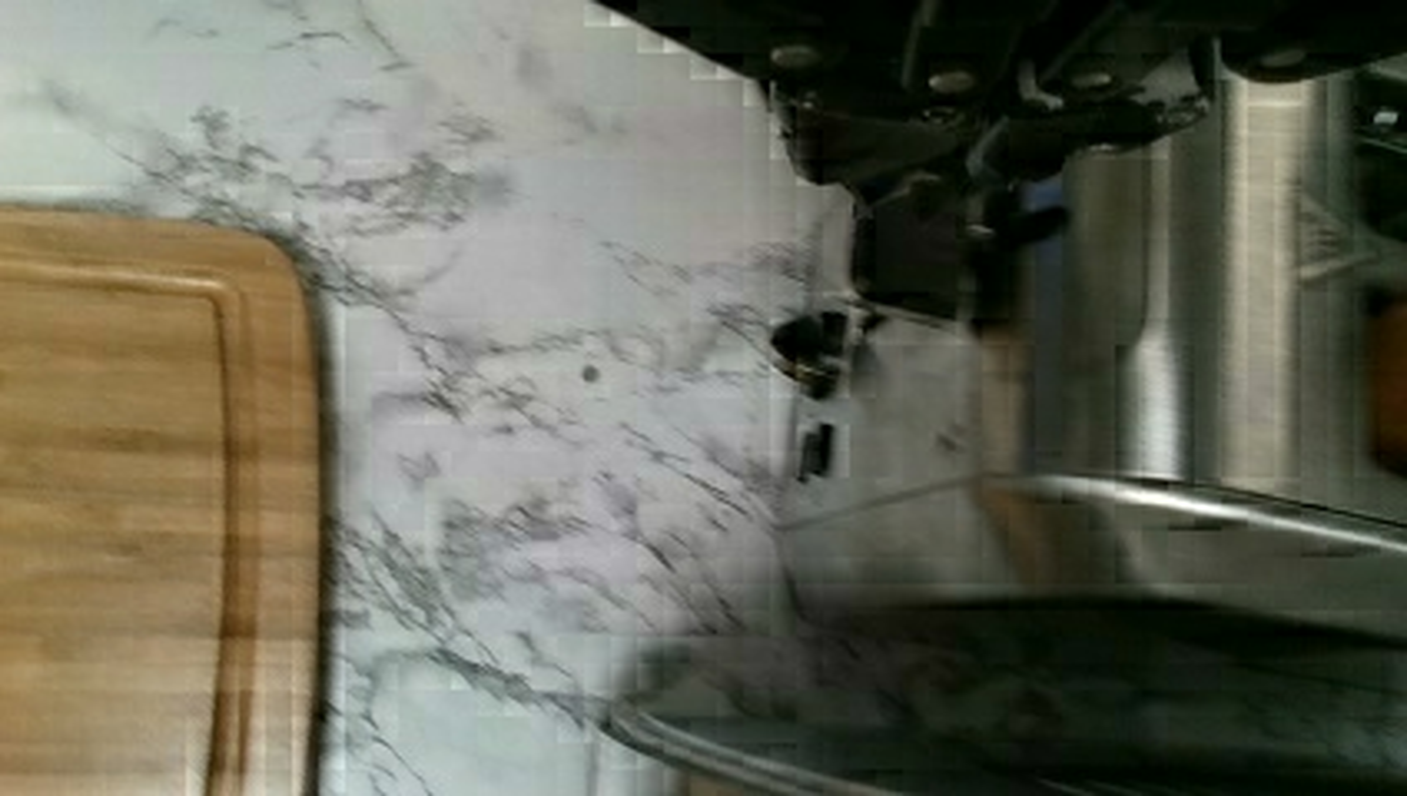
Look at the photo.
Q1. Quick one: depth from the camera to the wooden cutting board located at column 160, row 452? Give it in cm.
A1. 30.1cm

